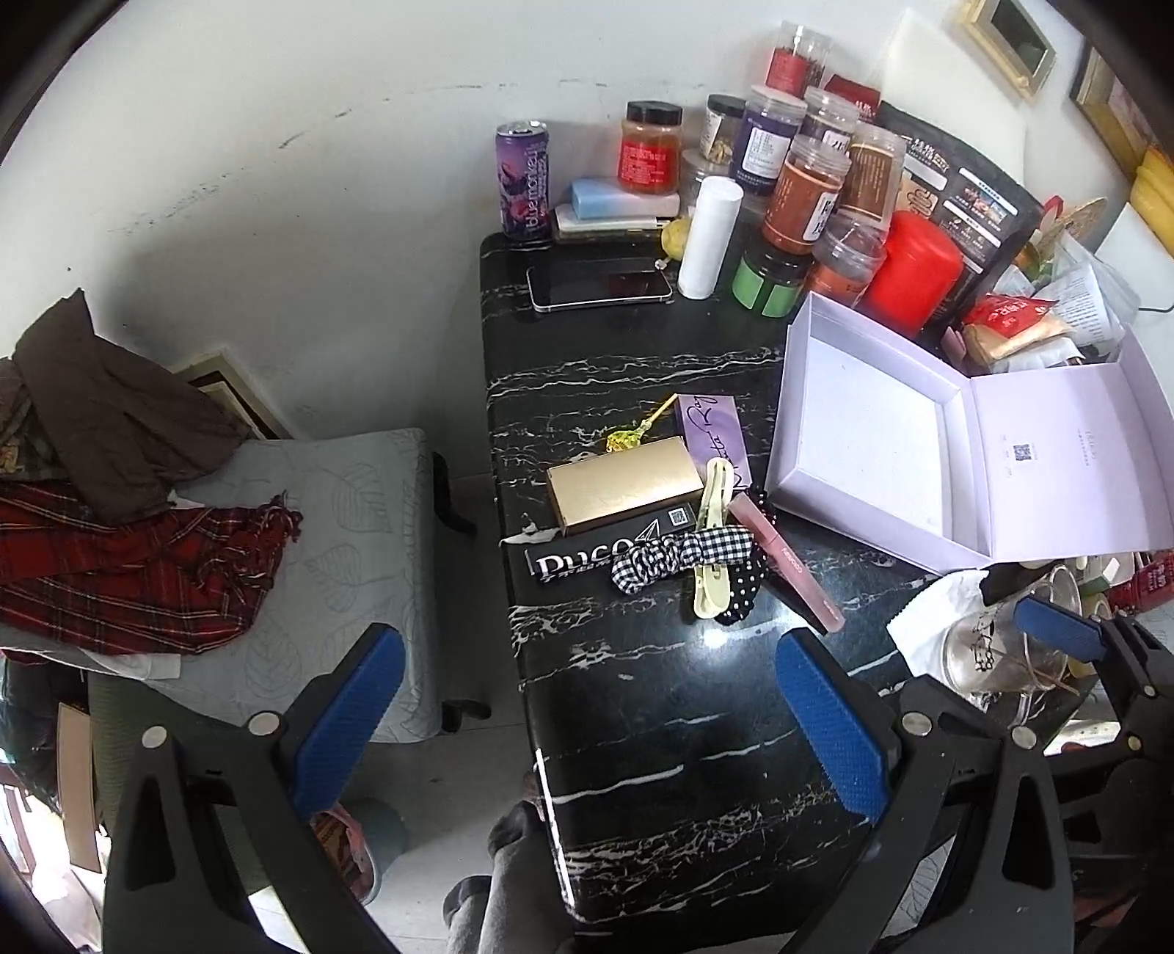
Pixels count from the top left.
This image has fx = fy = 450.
Suppose the purple can @ (x=523, y=180) gets carried past the purple card @ (x=715, y=434) to its far side. Would it go right or left across the image?
right

To slide the red canister @ (x=914, y=267) until it touches the purple can @ (x=523, y=180), which way, left or right, must the red canister @ (x=914, y=267) be pushed as seen in the image?
left

In a depth visualization where nearer surfaces are drawn brighter, which would appear brighter, the cream hair clip @ (x=711, y=592) or the phone @ (x=599, y=287)?
the cream hair clip

Which way would a fan aimed from the red canister @ (x=914, y=267) at the purple card @ (x=715, y=434) push the air, left or right as seen by the camera?
left

